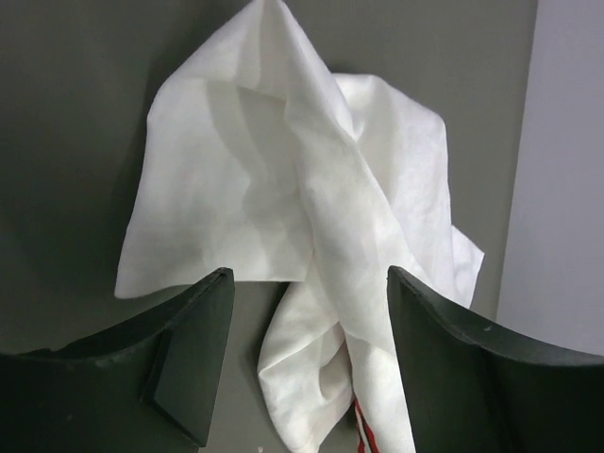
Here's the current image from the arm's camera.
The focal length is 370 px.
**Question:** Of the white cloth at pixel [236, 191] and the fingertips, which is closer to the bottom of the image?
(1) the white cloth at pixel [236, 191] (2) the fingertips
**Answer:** (2)

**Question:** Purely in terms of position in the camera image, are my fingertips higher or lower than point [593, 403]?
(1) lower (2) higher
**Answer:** (2)

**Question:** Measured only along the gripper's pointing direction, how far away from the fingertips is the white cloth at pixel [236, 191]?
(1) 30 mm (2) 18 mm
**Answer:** (1)

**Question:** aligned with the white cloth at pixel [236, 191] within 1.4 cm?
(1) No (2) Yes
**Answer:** (1)

